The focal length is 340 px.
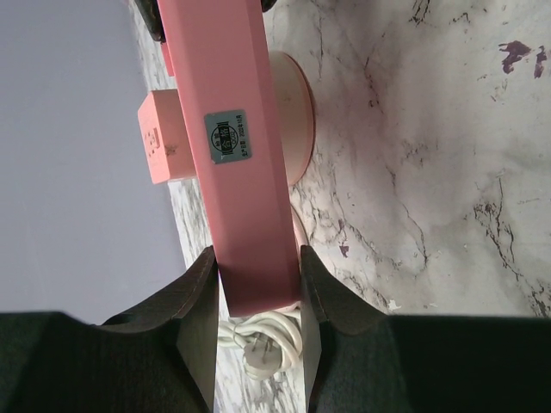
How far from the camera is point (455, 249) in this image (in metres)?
0.151

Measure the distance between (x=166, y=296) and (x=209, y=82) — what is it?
67 millimetres

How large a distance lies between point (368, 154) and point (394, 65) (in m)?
0.046

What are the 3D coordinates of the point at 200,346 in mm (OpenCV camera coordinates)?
(-22, 38, 94)

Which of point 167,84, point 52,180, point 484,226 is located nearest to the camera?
point 484,226

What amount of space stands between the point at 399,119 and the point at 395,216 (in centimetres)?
5.0

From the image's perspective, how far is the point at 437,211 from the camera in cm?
15.5

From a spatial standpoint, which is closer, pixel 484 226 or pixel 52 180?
pixel 484 226

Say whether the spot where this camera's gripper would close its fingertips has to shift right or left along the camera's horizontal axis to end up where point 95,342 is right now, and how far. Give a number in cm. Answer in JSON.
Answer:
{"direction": "left", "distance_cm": 1.8}

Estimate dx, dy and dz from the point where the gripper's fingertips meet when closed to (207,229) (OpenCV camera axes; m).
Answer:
(-0.094, 0.008, 0.329)

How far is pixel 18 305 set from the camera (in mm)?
535

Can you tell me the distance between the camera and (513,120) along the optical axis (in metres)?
0.121

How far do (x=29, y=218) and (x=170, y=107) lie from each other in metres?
0.481

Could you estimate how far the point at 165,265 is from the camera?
65.2cm

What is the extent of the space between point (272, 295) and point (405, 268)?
85 mm

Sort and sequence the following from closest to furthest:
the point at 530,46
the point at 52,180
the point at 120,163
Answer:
the point at 530,46 → the point at 52,180 → the point at 120,163

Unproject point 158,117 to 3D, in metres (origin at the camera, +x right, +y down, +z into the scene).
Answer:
(-0.078, -0.061, 0.218)

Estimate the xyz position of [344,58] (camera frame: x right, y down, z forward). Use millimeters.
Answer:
(37, -84, 186)

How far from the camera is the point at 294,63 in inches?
8.75

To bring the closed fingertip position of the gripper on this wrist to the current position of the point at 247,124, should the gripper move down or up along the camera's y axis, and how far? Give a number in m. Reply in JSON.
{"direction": "up", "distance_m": 0.047}

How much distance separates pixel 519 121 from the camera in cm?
11.9

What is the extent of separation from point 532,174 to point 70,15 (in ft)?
2.502

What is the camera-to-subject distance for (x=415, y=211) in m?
0.166

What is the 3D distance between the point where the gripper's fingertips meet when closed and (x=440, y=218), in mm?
83

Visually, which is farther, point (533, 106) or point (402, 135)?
point (402, 135)

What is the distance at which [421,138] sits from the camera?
0.154 meters

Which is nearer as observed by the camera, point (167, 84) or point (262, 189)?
point (262, 189)
